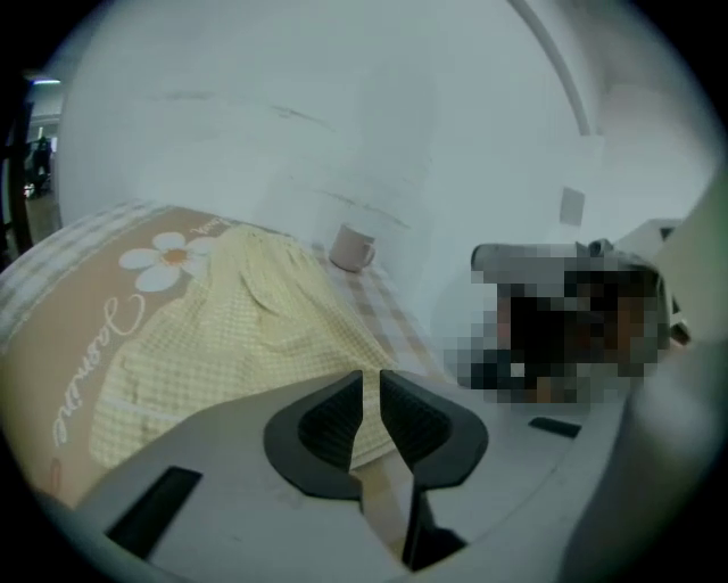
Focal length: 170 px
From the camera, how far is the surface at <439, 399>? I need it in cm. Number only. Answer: 6.5
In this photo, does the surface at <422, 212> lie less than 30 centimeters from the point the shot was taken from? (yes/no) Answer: no
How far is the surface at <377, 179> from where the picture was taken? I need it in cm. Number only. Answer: 40.8
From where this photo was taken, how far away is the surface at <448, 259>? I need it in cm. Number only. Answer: 62.3
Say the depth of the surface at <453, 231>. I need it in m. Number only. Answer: 0.562
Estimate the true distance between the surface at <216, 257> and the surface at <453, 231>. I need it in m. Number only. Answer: 0.665
